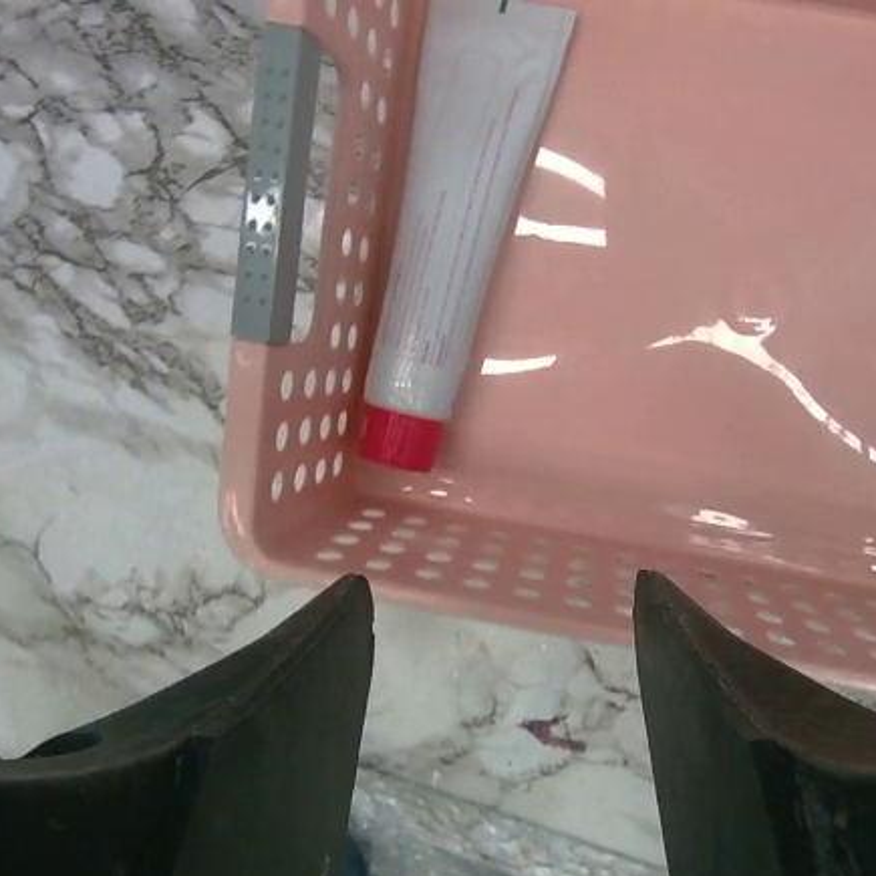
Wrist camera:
Report the depth value at the white toothpaste tube.
Answer: About 26.0 cm
Report the depth value at the red cap.
Answer: About 26.3 cm
Report the depth value at the pink basket.
Answer: About 27.6 cm
Tell me how wide the red cap is.
Answer: About 1.8 cm
